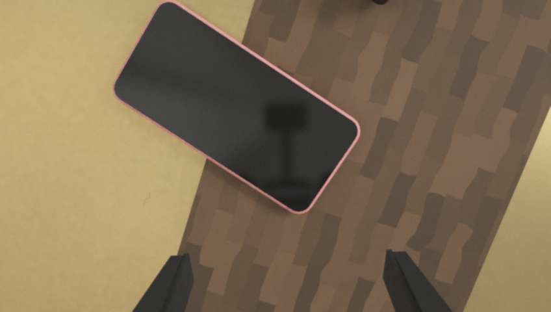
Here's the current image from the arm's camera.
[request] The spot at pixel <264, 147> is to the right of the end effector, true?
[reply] no
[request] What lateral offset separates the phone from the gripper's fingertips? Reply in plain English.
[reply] With respect to the gripper tips, the lateral displacement of the phone is 0.033 m to the left.
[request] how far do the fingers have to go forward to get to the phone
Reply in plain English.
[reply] Ignoring sideways offset, the phone is ahead of the fingertips along the gripper's axis by 0.109 m.
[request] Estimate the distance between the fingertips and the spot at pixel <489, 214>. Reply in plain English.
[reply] The spot at pixel <489, 214> lies roughly 0.174 m from the fingertips.
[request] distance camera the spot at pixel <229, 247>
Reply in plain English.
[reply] Relative to the camera, the spot at pixel <229, 247> sits at a depth of 0.238 m.
